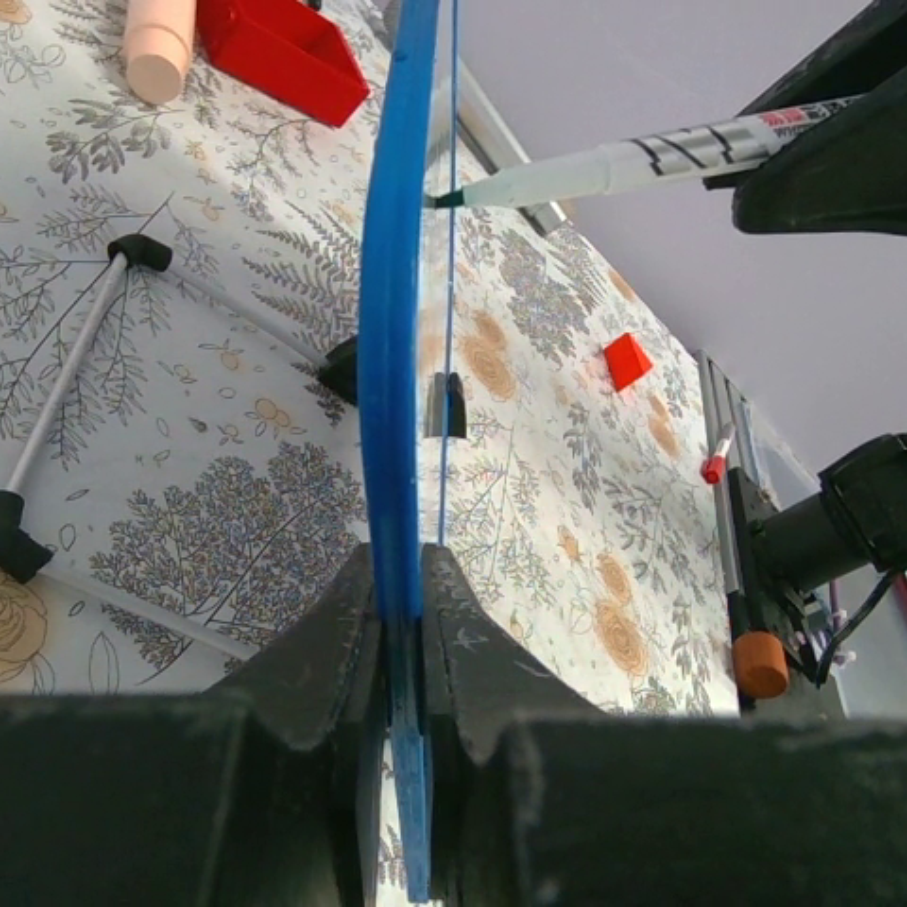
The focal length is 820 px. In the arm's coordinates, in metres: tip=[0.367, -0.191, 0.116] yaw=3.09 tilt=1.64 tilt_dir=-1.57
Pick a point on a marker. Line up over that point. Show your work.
Marker: at (728, 146)
Spot straight below the gripper: (128, 762)
Error right in the image ~ 0.019 m
Error up in the image ~ 0.066 m
Image right, in the arm's axes = (cos(yaw), sin(yaw)) = (cos(3.09), sin(3.09)) = (-0.999, 0.052)
Image up, in the arm's axes = (-sin(yaw), cos(yaw)) = (-0.052, -0.999)
Move = error right * image right + error up * image up = 0.019 * (-0.999, 0.052) + 0.066 * (-0.052, -0.999) = (-0.022, -0.065) m
Target = tip + move = (0.367, -0.191) + (-0.022, -0.065) = (0.345, -0.256) m
Length of the move = sqrt((-0.022)**2 + (-0.065)**2) = 0.069 m
Lined up before moving (within 0.02 m)? 0.069 >= 0.02, so no
